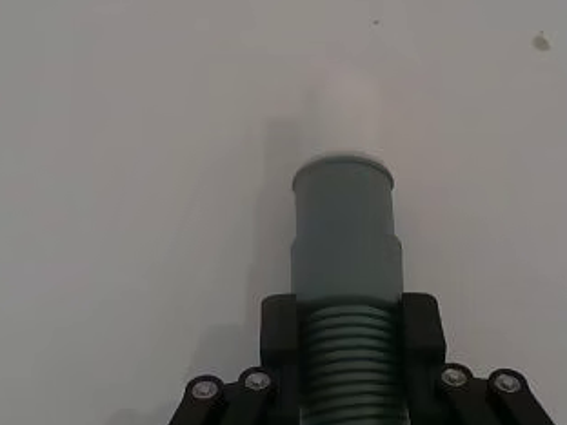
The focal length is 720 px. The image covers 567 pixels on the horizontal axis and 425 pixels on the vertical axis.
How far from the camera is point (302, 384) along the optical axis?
0.507 feet

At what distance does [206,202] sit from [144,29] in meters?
0.077

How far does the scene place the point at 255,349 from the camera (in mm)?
183

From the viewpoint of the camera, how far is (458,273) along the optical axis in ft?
0.596

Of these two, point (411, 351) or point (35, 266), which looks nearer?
point (411, 351)

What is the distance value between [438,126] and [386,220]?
0.051 m

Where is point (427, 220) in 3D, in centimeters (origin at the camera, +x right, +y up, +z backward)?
(3.9, -0.2, -19.1)

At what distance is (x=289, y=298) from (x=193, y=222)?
0.055m

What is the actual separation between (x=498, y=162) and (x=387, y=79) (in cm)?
4.6

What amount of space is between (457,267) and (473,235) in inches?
0.41

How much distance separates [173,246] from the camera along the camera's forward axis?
202 mm

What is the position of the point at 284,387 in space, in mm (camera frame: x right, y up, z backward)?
(0, -36, -148)

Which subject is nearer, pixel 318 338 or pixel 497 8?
pixel 318 338

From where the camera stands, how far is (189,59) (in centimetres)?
23.9

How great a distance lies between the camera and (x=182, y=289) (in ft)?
0.640

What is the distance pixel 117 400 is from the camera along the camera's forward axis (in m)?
0.184

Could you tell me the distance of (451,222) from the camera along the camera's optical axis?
0.621 feet

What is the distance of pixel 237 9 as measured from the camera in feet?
0.817

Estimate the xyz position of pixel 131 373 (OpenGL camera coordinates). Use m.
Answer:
(-0.039, -0.042, -0.187)

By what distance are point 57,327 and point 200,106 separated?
8.0 cm
